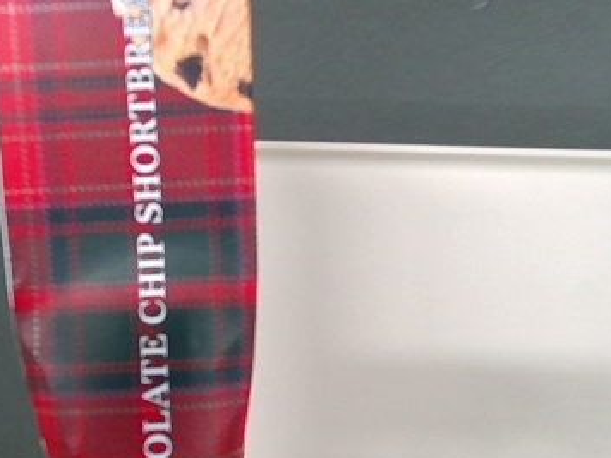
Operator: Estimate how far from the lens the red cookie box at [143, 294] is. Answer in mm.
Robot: Approximately 99 mm
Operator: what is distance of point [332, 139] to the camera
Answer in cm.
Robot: Approximately 29.0 cm
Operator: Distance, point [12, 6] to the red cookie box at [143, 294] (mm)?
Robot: Approximately 46 mm
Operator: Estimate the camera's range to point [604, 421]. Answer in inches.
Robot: Approximately 12.1 in
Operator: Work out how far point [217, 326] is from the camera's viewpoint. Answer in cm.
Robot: Approximately 10.1 cm
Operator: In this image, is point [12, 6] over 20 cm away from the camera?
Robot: No
